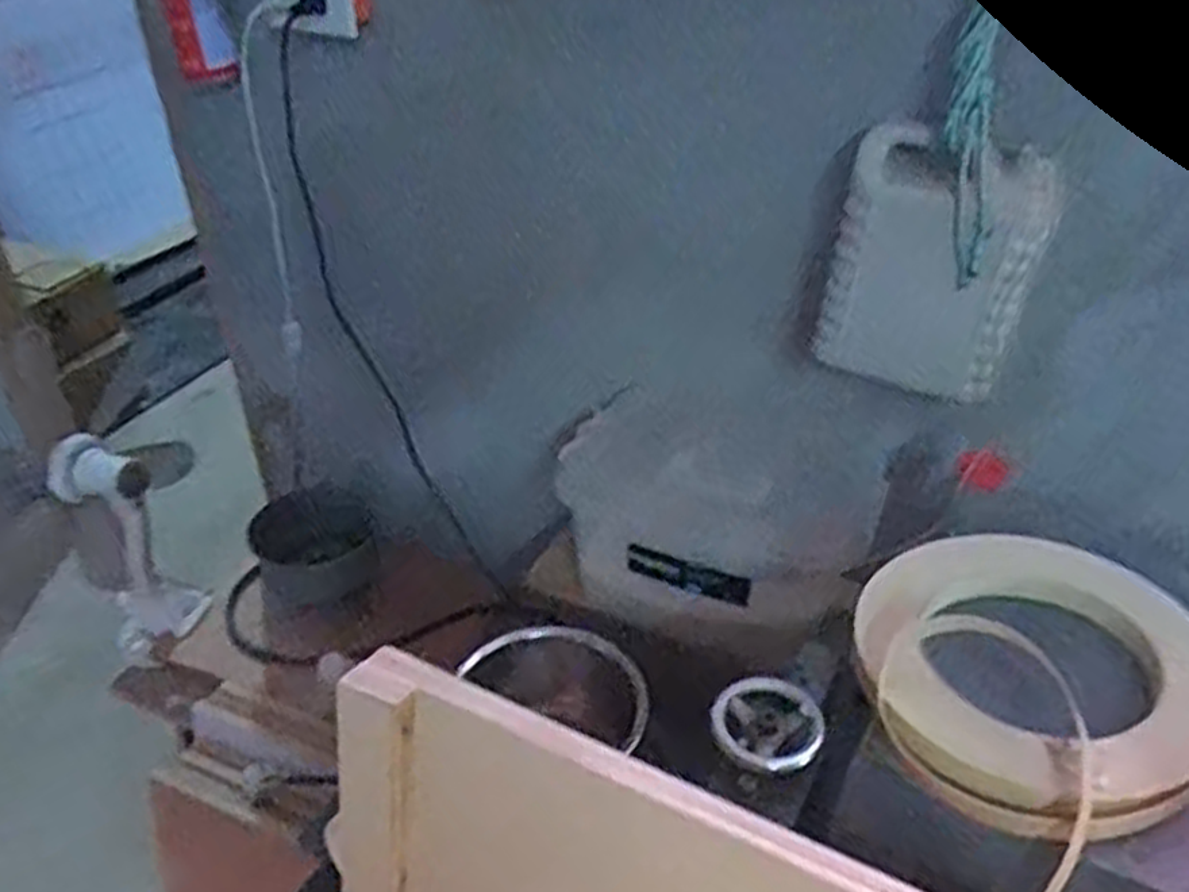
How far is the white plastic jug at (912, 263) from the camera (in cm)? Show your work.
Endpoints: (1024, 147), (961, 403)
True size: about 24.4 cm
Apparent size = sqrt((1024 - 961)^2 + (403 - 147)^2) = 264 px
Focal length: about 1010 px
Depth = focal length * true size / apparent size = 1010 * 24.4 / 264 = 93.3 cm
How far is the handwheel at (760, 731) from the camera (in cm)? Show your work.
Endpoints: (709, 726), (825, 726)
True size: about 7.5 cm
Apparent size = 825 - 709 = 116 px
Depth = focal length * true size / apparent size = 1010 * 7.5 / 116 = 65.3 cm
